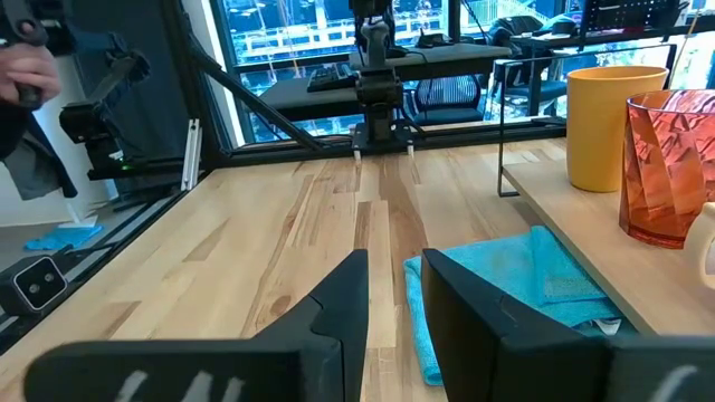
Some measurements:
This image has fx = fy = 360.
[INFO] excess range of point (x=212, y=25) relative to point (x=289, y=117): 242.4 centimeters
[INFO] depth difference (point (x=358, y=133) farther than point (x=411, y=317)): 48.4 centimeters
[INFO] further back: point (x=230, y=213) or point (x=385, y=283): point (x=230, y=213)
